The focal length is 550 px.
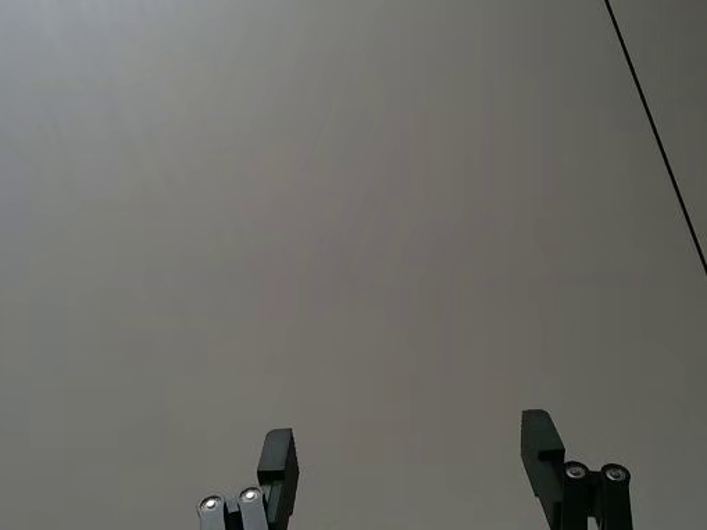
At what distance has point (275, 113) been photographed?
37.8 cm

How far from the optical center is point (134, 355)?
330 millimetres

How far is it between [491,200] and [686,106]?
228 millimetres

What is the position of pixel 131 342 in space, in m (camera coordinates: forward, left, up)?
(0.331, 0.131, -0.045)

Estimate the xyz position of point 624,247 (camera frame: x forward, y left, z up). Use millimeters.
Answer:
(436, -223, 14)

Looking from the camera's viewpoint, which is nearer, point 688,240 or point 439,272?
point 439,272

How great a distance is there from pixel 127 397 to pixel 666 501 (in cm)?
40.7

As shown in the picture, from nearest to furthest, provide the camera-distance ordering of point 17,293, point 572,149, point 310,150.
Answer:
point 17,293 < point 310,150 < point 572,149

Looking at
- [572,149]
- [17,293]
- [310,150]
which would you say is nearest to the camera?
[17,293]

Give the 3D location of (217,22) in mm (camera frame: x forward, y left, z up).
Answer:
(377, 93, 166)

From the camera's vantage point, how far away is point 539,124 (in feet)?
1.41

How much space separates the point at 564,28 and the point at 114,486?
46.8 cm

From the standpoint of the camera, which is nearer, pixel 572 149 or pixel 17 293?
pixel 17 293

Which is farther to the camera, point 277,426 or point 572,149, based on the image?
point 572,149

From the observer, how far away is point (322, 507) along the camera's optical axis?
0.35 metres

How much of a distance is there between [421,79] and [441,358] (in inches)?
8.15

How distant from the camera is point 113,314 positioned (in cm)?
33.2

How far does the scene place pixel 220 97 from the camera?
14.59 inches

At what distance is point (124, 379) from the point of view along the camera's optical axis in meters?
0.33

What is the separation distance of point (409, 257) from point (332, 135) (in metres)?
0.10

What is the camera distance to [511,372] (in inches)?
15.55

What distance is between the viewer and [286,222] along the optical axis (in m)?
0.37

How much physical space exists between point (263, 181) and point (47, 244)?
0.13 m
